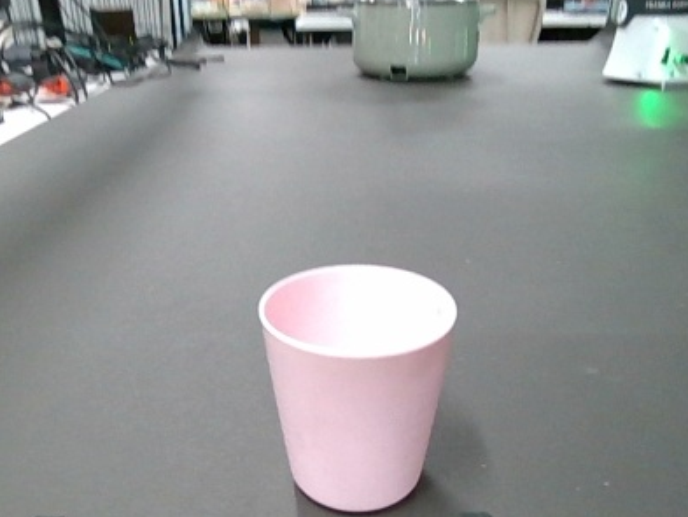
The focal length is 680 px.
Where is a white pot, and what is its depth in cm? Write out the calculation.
Position in the image: (415, 23)
Opposite edges: (354, 25), (478, 19)
Apparent size = sqrt((478 - 354)^2 + (25 - 19)^2) = 124 px
Actual size ≈ 23.1 cm
Distance = focal length * actual size / apparent size = 680 * 23.1 / 124 = 126.7 cm
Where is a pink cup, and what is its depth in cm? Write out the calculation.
Position in the image: (358, 333)
Opposite edges: (358, 265), (358, 510)
Apparent size = 510 - 265 = 245 px
Actual size ≈ 10.1 cm
Distance = focal length * actual size / apparent size = 680 * 10.1 / 245 = 28.0 cm
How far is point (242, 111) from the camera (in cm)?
105.8
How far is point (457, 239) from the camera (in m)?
0.55
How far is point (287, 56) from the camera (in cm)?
165.4
